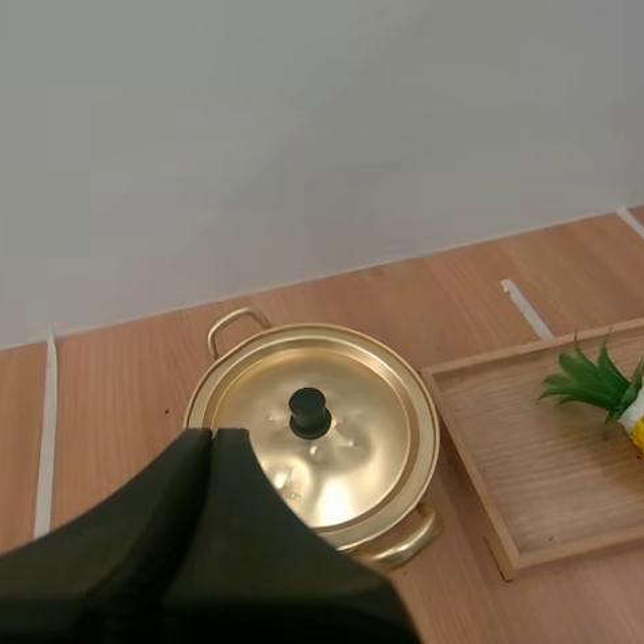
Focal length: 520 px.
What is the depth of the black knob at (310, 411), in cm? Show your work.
Physical size ≈ 3.4 cm
Edge pixels: (309, 388), (312, 438)
Size in the image = sqrt((312 - 309)^2 + (438 - 388)^2) = 50 px
Depth = focal length * physical size / size in the image = 520 * 3.4 / 50 = 35.4 cm
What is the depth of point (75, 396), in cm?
47.4
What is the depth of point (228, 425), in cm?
35.8
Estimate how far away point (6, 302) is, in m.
0.478
